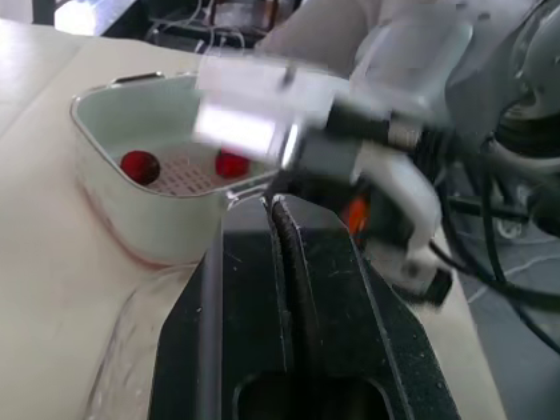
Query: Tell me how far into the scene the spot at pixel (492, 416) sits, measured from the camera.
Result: about 0.329 meters
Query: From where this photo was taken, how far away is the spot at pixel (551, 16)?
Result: about 0.221 meters
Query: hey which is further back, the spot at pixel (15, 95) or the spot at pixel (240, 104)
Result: the spot at pixel (15, 95)
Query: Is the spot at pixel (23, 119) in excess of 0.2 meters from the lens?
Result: yep
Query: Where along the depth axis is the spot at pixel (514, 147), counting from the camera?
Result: about 0.292 meters
